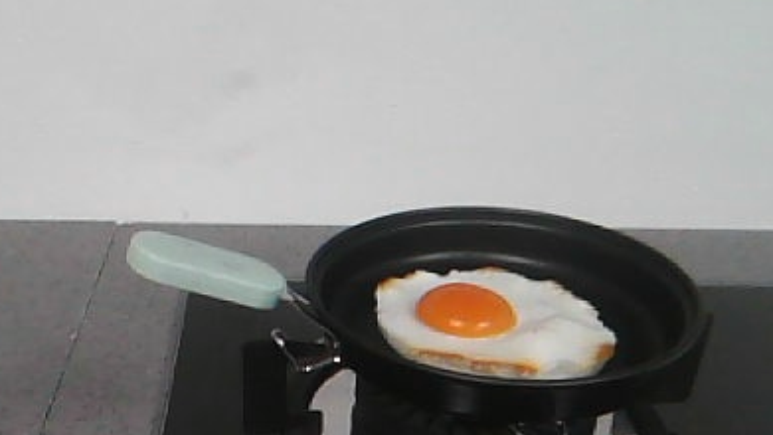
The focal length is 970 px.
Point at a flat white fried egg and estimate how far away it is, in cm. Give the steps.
Pixel: (497, 325)
Edge pixels: (378, 312), (611, 331)
Size in pixels = sqrt((611 - 378)^2 + (331 - 312)^2) = 234 px
Real size: about 9.8 cm
Depth = focal length * real size / size in pixels = 970 * 9.8 / 234 = 40.6 cm
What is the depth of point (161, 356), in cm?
54.5
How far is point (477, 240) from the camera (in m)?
0.50
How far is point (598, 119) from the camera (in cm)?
66.3
